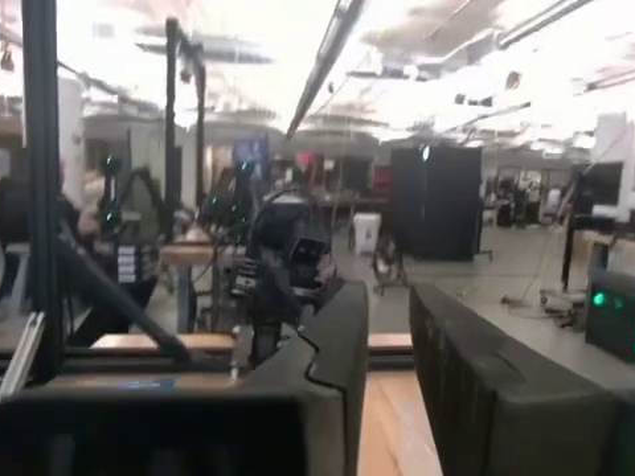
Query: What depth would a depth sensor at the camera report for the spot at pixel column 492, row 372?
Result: 0.06 m
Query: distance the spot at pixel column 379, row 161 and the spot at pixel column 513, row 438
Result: 4.88 m
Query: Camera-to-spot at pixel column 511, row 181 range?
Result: 4.83 m
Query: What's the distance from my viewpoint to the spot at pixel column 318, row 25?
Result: 4.12 m
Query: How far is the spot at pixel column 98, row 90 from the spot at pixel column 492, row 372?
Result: 4.81 m
